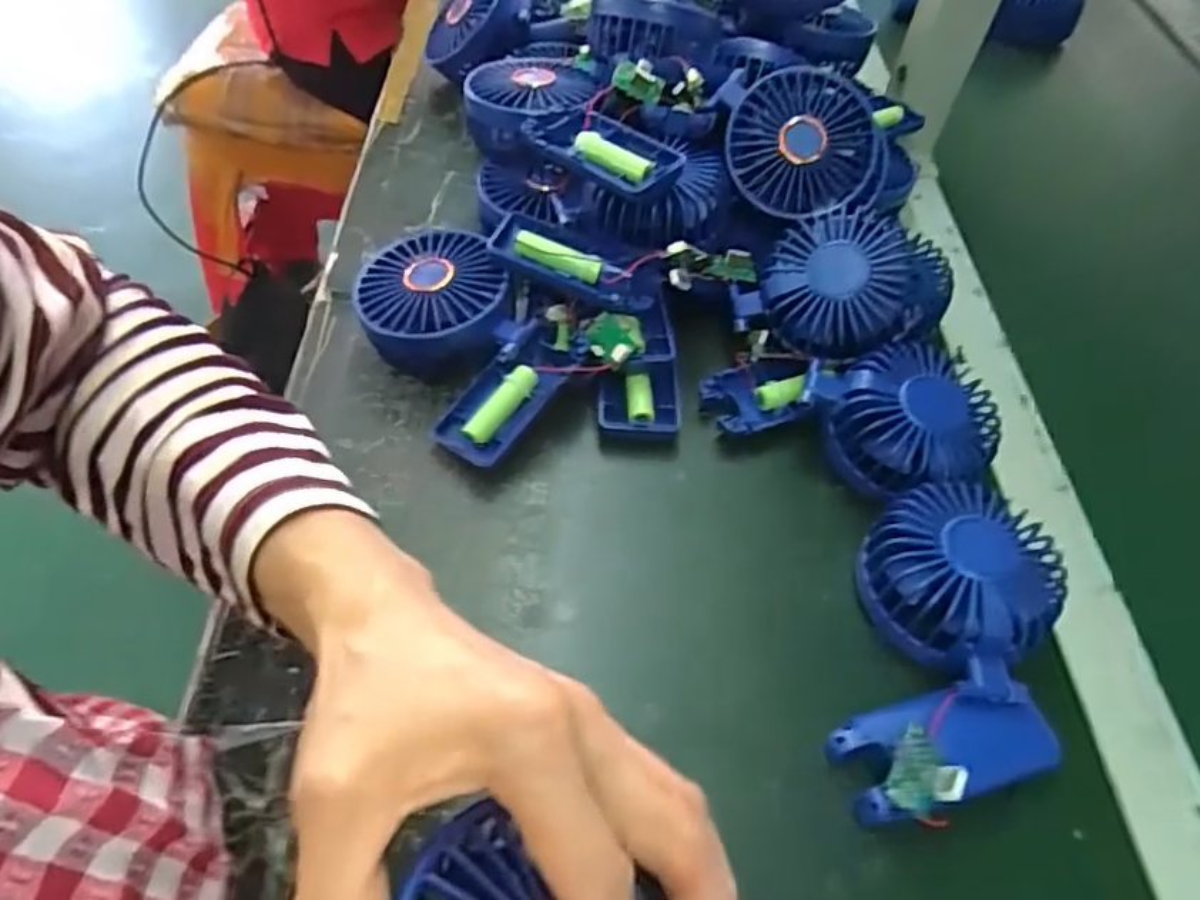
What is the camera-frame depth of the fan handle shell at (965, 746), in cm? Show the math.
Edges: (856, 803), (1057, 737)
Physical size parallel to the image plane ≈ 9.0 cm
Size in the image = sqrt((1057 - 856)^2 + (803 - 737)^2) = 212 px
Focal length ≈ 800 px
Distance = focal length * physical size / size in the image = 800 * 9.0 / 212 = 34.0 cm
